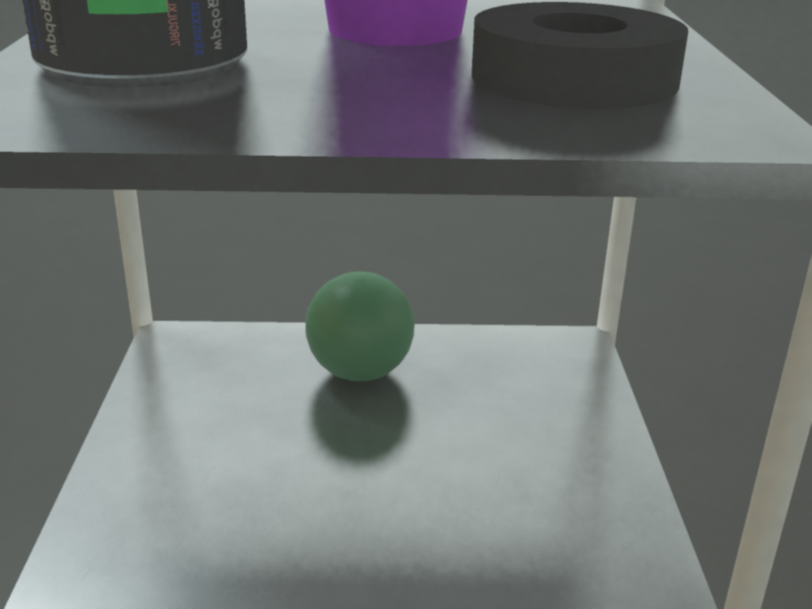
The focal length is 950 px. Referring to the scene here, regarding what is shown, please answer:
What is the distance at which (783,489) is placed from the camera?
12.00 inches

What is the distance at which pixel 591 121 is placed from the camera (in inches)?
11.29

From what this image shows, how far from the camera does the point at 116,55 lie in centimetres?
30.1

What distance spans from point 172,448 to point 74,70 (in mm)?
200

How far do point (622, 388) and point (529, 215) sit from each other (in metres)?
0.72

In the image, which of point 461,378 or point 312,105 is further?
point 461,378

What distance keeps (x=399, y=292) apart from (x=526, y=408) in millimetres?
88

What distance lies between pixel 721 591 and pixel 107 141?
0.53 meters

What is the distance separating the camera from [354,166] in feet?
0.84

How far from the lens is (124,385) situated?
1.608 ft

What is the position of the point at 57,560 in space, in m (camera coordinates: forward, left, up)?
(0.380, 0.140, -0.102)

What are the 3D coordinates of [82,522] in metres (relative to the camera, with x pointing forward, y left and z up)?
(0.399, 0.137, -0.092)

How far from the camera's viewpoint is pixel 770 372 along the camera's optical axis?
2.894 feet

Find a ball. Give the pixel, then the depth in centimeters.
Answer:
(359,326), 46.3 centimeters

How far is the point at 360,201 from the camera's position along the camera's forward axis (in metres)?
1.23

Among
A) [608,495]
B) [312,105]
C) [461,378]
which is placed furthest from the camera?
[461,378]

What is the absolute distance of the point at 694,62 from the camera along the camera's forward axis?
1.157 feet

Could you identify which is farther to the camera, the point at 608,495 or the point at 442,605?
the point at 608,495
